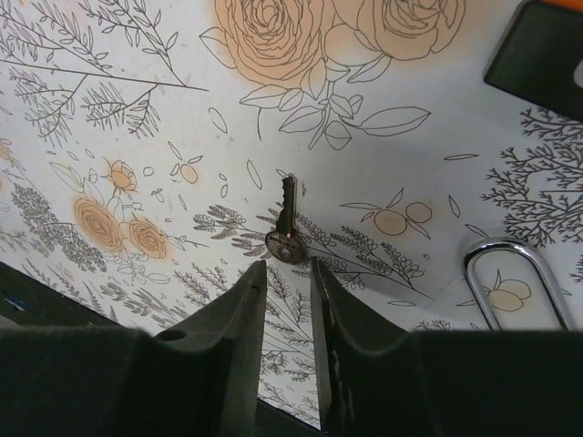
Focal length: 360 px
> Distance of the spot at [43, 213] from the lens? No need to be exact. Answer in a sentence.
The camera is separated from the spot at [43, 213] by 24 cm.
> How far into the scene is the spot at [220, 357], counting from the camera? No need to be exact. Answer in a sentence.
The spot at [220, 357] lies at roughly 6 cm from the camera.
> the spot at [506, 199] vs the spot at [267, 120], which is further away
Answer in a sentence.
Measured from the camera, the farther of the spot at [506, 199] and the spot at [267, 120] is the spot at [267, 120].
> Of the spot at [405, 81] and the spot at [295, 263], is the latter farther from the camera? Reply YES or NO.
YES.
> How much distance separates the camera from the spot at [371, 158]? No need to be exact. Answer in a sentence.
The spot at [371, 158] sits 12 cm from the camera.
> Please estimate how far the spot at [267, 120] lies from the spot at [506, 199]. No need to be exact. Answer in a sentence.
The spot at [267, 120] and the spot at [506, 199] are 8 cm apart.
